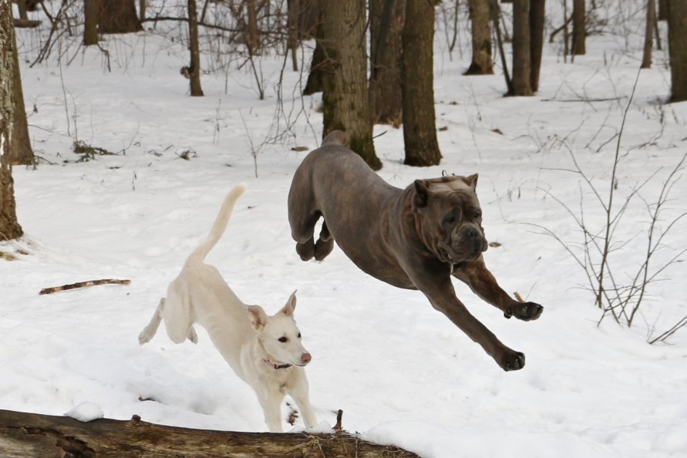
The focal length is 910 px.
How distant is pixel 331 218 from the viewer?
4.74m

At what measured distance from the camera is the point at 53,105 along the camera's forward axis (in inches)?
666

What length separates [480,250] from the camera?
3.79 m

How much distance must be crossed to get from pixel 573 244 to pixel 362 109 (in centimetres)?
339

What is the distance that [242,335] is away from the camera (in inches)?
225

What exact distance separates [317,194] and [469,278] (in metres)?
1.06

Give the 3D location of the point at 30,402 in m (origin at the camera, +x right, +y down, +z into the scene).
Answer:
(-1.97, 1.09, 5.72)

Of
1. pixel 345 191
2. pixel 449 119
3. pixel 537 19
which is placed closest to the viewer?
pixel 345 191

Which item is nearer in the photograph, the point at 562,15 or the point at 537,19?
the point at 537,19

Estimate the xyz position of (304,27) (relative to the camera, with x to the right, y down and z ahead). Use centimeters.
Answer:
(-66, -339, 1531)

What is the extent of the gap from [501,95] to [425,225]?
15502 millimetres

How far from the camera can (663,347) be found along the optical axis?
754 cm

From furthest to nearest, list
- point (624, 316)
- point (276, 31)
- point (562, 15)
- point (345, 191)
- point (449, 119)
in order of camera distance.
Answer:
point (562, 15)
point (449, 119)
point (276, 31)
point (624, 316)
point (345, 191)

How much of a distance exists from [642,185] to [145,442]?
846 cm

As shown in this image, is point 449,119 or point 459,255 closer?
point 459,255

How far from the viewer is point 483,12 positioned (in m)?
20.0

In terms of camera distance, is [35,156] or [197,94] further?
[197,94]

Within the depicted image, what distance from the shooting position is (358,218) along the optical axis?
4578 millimetres

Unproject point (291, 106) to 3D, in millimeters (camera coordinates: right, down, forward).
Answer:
(-927, -2194, 16367)

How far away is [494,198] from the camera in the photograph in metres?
11.5

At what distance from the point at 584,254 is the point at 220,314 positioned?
197 inches

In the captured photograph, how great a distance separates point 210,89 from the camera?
19.5 meters

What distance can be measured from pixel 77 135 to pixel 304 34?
194 inches
